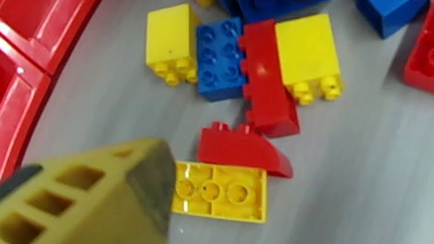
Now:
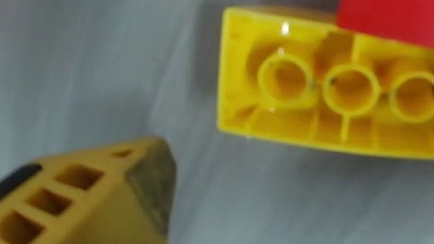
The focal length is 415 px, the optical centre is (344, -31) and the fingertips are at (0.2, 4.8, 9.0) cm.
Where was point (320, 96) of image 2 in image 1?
[200, 194]
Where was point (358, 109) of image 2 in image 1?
[216, 199]
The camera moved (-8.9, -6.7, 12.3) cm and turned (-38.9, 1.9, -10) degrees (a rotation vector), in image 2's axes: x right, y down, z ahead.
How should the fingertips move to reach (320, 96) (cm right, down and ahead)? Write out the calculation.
Match in image 1: (200, 194)
Lens distortion: too large to triangulate
Depth ≈ 10.2 cm
Right of the camera = (x - centre x) × depth / focal length = (320 - 344) × 10.2 / 415 = -0.6 cm
Down from the camera = (y - centre y) × depth / focal length = (96 - (-31)) × 10.2 / 415 = 3.1 cm
Offset = (right, down, depth) - fingertips = (-0.6, 3.1, 10.2) - (0.2, 4.8, 9.0) = (-0.8, -1.7, 1.2) cm
Between the fingers? no
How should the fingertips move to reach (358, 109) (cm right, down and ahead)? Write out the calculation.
Match in image 1: (216, 199)
Lens distortion: too large to triangulate
Depth ≈ 9.6 cm
Right of the camera ≈ 0.3 cm
Down from the camera ≈ 3.4 cm
Offset = (right, down, depth) - fingertips = (0.3, 3.4, 9.6) - (0.2, 4.8, 9.0) = (0.1, -1.4, 0.6) cm
Between the fingers? maybe
